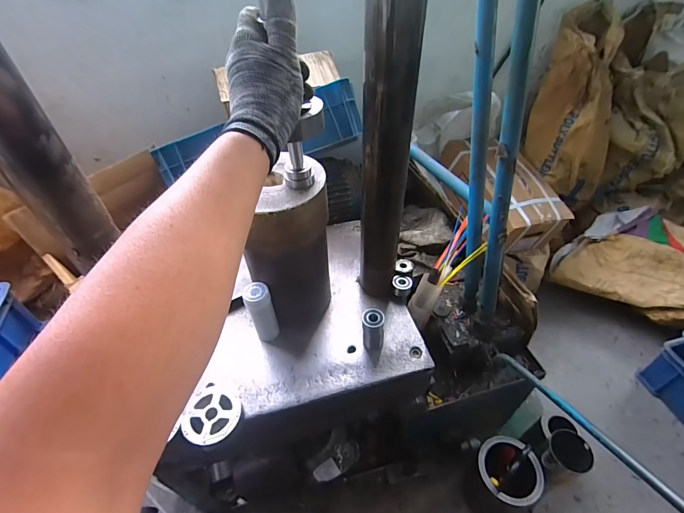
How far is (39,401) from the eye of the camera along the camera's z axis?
0.519 ft

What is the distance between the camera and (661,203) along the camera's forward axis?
121.0cm

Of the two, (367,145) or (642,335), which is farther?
(642,335)

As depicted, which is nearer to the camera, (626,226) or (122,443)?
(122,443)

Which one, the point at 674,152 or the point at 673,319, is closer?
the point at 673,319

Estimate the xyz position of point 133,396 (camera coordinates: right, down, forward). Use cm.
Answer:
(-10.8, 7.3, 18.2)

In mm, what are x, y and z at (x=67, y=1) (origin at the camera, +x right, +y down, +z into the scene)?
(-585, -543, 745)

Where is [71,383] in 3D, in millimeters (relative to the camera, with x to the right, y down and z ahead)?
(-128, 60, 165)

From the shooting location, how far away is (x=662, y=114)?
43.30 inches

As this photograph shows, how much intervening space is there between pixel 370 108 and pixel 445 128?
74.7cm

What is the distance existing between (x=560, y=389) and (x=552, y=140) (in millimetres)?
763

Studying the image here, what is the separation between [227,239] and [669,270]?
1361 mm

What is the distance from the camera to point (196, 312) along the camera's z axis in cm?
21.9

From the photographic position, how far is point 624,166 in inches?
46.44

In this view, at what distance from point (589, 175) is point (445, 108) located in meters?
0.523

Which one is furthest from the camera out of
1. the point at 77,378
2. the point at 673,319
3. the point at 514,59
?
the point at 673,319

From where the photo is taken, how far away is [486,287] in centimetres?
62.2

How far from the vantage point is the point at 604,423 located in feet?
3.114

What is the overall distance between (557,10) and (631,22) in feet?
1.013

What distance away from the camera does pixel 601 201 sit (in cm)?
124.8

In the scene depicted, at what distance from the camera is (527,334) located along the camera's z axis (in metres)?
0.757

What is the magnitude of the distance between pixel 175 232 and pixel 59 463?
132 mm

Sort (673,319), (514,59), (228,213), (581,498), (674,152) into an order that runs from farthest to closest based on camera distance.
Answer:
(674,152) → (673,319) → (581,498) → (514,59) → (228,213)
